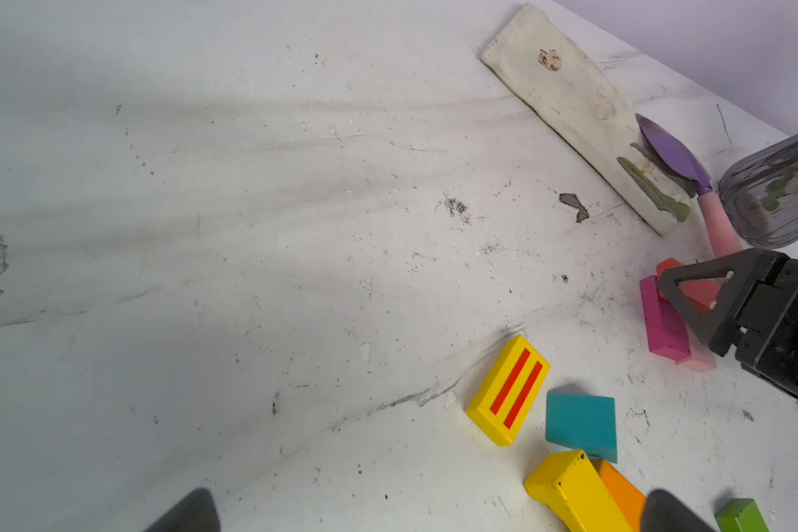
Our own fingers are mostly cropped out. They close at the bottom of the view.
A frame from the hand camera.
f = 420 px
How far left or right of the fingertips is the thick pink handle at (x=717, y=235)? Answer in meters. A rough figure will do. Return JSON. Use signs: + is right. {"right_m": 0.28}
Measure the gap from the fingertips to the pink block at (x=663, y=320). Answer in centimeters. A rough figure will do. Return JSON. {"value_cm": 30}
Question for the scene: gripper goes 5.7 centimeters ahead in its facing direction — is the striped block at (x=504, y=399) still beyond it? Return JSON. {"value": true}
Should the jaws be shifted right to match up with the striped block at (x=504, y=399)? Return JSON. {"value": true}
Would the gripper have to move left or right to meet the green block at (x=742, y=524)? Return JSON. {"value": "right"}
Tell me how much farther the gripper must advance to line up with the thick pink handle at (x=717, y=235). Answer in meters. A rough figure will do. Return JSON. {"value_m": 0.32}
